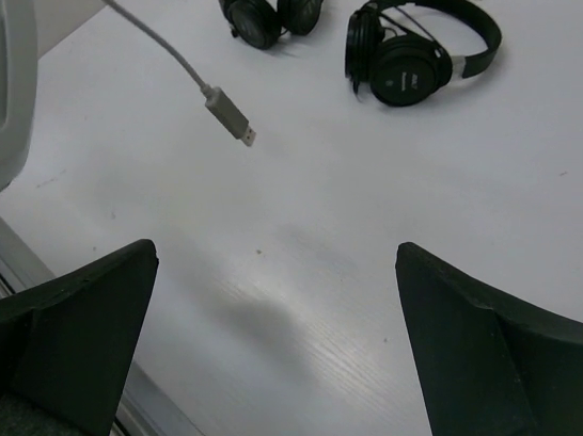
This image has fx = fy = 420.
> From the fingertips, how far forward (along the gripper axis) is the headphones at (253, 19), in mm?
415 millimeters in the pointing direction.
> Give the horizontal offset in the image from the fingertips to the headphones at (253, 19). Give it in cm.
4.2 centimeters left.
